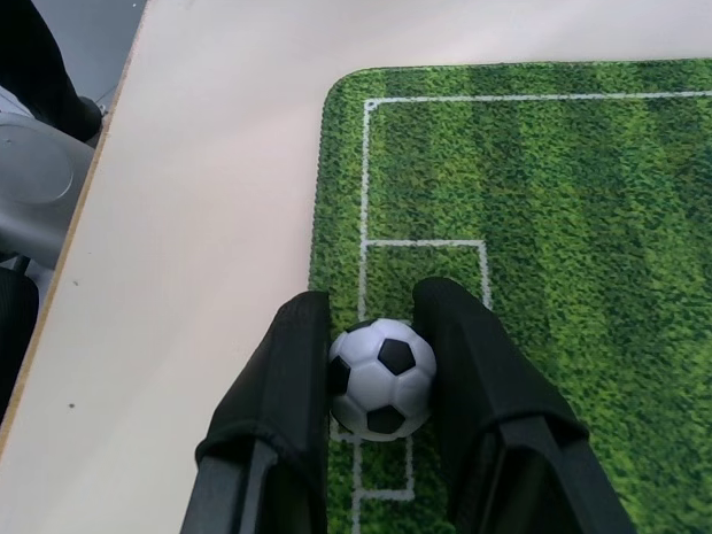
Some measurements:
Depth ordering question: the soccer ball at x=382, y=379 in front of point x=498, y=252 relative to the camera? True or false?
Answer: true
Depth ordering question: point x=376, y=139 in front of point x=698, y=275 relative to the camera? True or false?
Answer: false
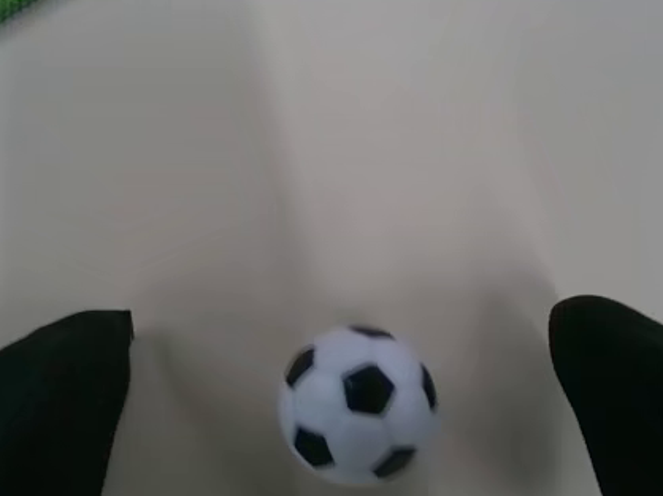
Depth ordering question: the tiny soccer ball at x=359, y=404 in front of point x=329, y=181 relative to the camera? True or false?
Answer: true
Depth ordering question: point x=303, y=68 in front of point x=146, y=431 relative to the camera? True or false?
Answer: false
